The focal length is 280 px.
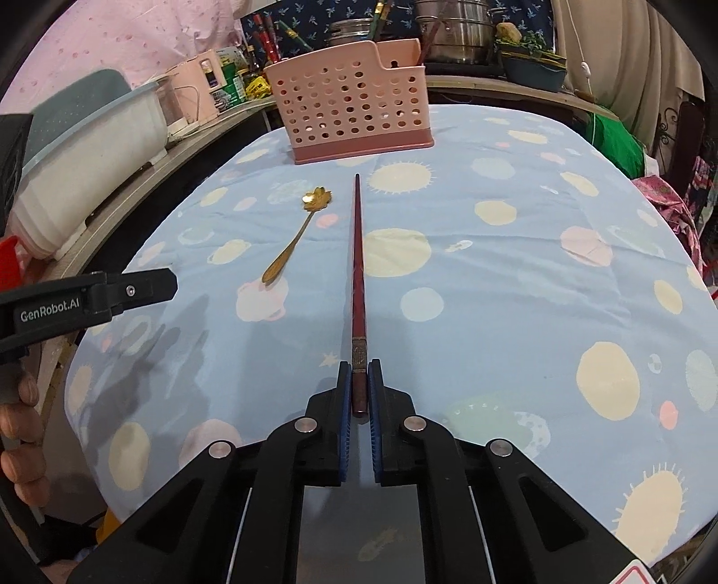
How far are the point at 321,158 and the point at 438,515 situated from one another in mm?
364

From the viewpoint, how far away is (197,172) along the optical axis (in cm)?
60.5

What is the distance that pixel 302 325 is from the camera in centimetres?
16.2

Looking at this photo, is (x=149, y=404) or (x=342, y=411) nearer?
(x=342, y=411)

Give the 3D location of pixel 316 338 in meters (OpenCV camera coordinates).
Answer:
(-0.025, 0.021, 0.154)

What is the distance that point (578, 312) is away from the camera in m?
0.127

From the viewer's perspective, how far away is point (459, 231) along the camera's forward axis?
7.40 inches

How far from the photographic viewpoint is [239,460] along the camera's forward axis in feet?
0.215

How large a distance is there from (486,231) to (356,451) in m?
0.165

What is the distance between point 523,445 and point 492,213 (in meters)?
0.168

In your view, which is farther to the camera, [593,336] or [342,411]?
[593,336]

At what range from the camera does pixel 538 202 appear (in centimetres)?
19.4

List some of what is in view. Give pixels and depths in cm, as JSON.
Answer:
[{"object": "worktop", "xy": [516, 279], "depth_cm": 15.1}]

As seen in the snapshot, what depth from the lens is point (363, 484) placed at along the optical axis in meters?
0.101

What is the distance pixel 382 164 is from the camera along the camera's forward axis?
10.92 inches

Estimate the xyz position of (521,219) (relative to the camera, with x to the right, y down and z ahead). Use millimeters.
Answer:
(124, -64, 183)

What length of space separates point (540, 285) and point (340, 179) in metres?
0.220

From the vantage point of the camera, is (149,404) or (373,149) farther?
(373,149)
